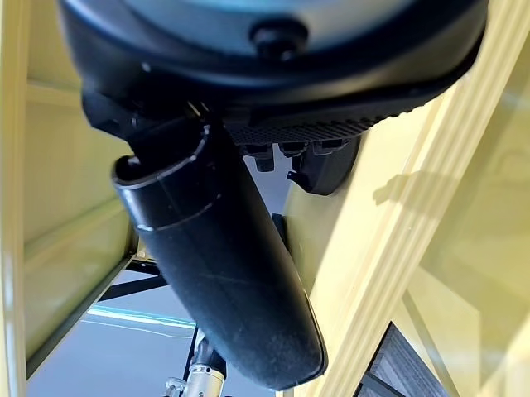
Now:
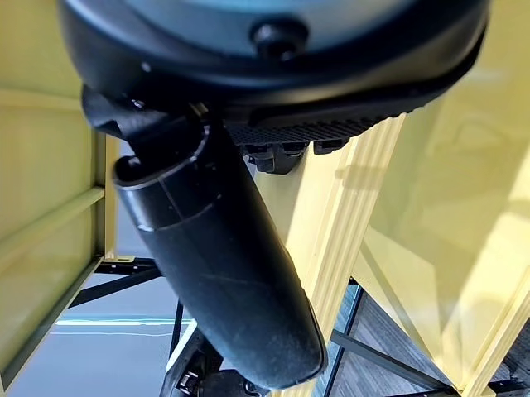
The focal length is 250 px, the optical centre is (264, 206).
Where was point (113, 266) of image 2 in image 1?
[143, 265]
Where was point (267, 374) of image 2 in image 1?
on the gripper
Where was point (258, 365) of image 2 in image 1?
on the gripper
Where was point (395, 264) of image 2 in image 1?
[433, 302]
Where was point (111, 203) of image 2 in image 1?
hidden
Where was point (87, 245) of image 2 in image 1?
[122, 242]
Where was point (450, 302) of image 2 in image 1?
[496, 354]
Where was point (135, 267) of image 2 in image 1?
hidden
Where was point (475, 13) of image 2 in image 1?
on the gripper
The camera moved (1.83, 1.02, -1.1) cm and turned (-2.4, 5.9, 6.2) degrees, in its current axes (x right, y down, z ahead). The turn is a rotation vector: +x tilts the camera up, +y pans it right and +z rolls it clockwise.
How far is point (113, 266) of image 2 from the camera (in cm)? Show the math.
Same point in image 1: (143, 265)
Lens distortion: small
Corrected for the turn = (143, 265) rotated by (2.4, -5.9, -6.2) degrees = (118, 272)
Parallax in y = 272 - 266 = 6 px, too small to triangulate
Estimated depth ~ 67.8 cm
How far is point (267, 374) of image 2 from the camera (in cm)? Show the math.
Same point in image 1: it moves with the camera, so can't triangulate
Estimated depth ~ 8.6 cm
